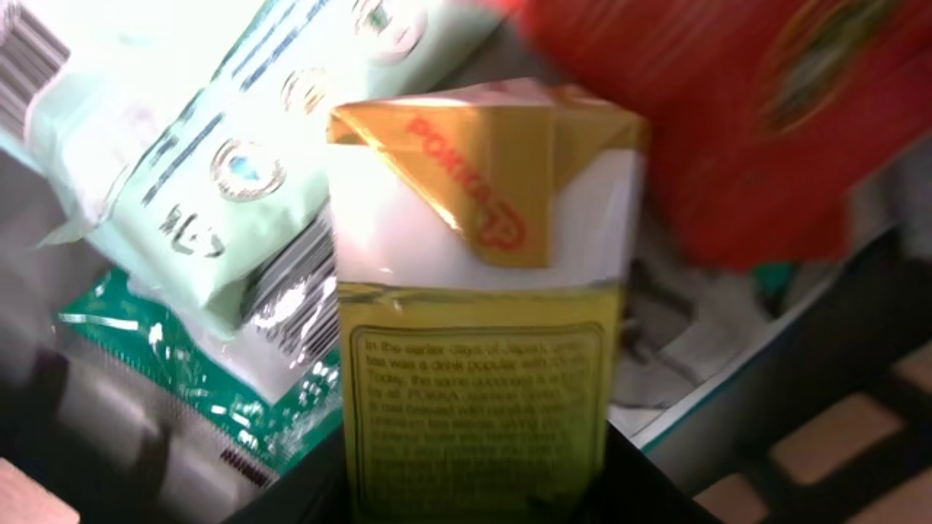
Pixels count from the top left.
**Question:** From the camera's perspective on the wrist, up or down to point at the pale green packet at <222, 197>?
**Answer:** Shift up, then it points at the pale green packet at <222, 197>.

**Question:** Does the yellow packet at <484, 172> lie closer than 10 cm to the tips of the claw?
**Answer:** Yes.

**Question:** left/right distance from the fingertips to the pale green packet at <222, 197>
Measure in centimeters.
**Answer:** For the pale green packet at <222, 197>: 4.9 cm to the left.

